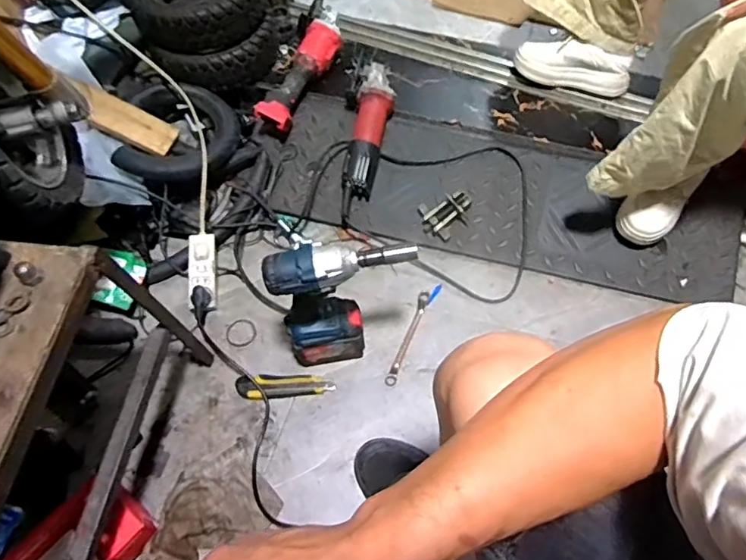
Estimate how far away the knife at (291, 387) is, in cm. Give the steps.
Opposite edges: (236, 391), (334, 383)
Physical span parallel to the image plane ≈ 16.7 cm
Span in pixels = √((334 − 236)² + (391 − 383)²) = 98 px
Focal length ≈ 540 px
Depth = focal length × physical span / span in pixels = 540 × 16.7 / 98 = 92.0 cm
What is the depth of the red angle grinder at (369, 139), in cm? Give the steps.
Opposite edges: (381, 63), (359, 197)
Physical span parallel to the image plane ≈ 26.9 cm
Span in pixels = √((381 − 359)² + (197 − 63)²) = 136 px
Depth = focal length × physical span / span in pixels = 540 × 26.9 / 136 = 106.8 cm
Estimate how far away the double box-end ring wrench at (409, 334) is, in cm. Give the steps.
Opposite edges: (427, 291), (389, 386)
Physical span parallel to the image plane ≈ 18.5 cm
Span in pixels = √((427 − 389)² + (386 − 291)²) = 102 px
Depth = focal length × physical span / span in pixels = 540 × 18.5 / 102 = 97.9 cm
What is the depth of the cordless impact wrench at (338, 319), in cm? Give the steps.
Opposite edges: (262, 259), (416, 259)
Physical span parallel to the image plane ≈ 23.8 cm
Span in pixels = 416 − 262 = 154 px
Depth = focal length × physical span / span in pixels = 540 × 23.8 / 154 = 83.5 cm
